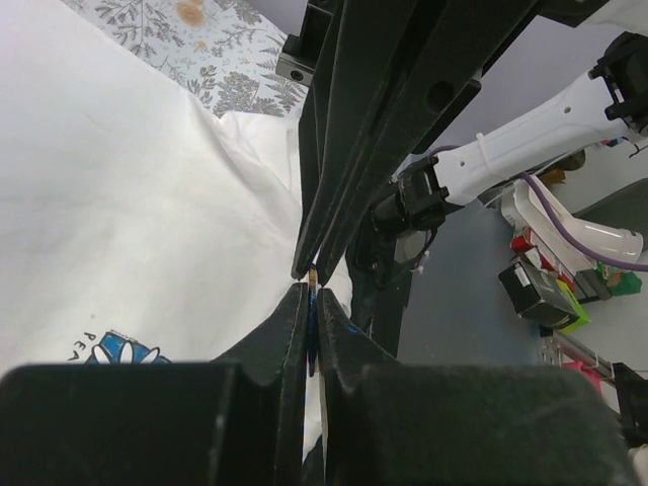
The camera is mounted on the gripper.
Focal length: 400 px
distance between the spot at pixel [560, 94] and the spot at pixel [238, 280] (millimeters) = 400
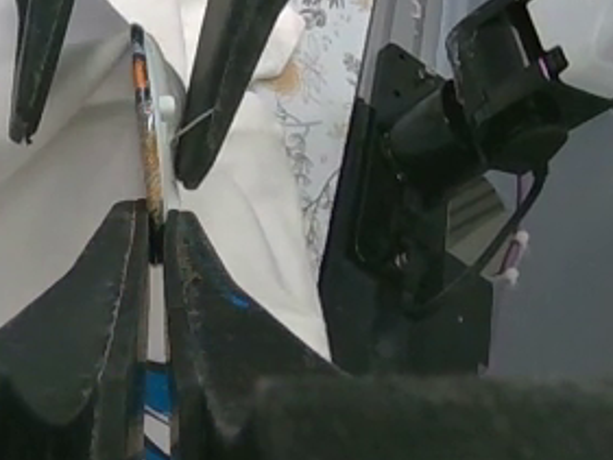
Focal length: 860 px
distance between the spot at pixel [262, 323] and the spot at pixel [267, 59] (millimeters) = 456
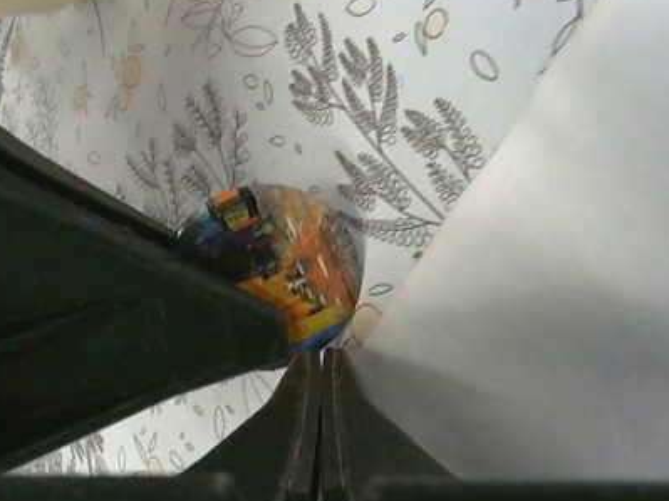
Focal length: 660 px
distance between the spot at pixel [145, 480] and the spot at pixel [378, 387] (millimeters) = 117
